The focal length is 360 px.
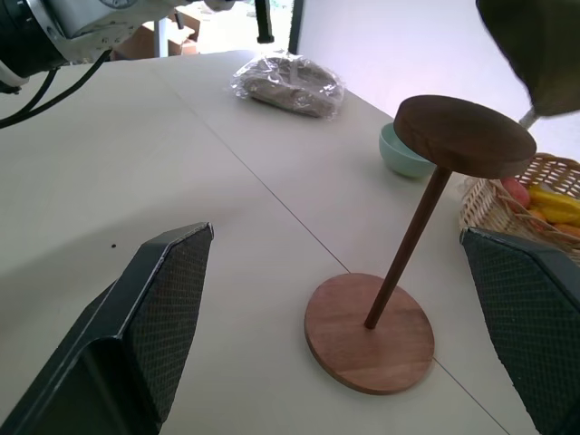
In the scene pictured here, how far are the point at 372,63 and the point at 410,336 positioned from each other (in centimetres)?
68.0

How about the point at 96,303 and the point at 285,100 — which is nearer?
the point at 96,303

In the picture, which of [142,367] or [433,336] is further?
[433,336]

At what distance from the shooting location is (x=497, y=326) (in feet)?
0.278

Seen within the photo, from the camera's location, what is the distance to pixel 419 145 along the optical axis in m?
0.195

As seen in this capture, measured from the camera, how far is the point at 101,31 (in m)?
0.263

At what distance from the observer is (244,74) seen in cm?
75.5

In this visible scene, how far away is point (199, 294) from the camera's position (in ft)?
0.301

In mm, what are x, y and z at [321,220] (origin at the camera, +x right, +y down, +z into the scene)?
(50, 4, 495)

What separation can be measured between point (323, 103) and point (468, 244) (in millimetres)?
674

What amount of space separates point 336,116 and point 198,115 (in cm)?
28.6

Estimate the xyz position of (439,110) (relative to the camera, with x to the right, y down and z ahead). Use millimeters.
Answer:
(94, -65, 215)

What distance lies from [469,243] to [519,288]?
0.080 ft

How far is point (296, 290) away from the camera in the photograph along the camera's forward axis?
40.5cm

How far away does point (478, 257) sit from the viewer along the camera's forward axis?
0.094 metres

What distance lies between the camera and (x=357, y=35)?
841mm

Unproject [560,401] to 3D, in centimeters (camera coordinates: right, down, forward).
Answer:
(5.0, 3.4, 6.5)

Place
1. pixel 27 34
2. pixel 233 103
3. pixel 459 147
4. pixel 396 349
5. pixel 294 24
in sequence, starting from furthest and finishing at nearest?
1. pixel 294 24
2. pixel 233 103
3. pixel 396 349
4. pixel 27 34
5. pixel 459 147

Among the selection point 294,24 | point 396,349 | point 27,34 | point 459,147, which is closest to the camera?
point 459,147

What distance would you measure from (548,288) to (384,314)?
13.08 inches

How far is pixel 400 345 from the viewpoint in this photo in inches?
14.07

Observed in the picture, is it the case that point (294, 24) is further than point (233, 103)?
Yes

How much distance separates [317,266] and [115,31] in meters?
0.310
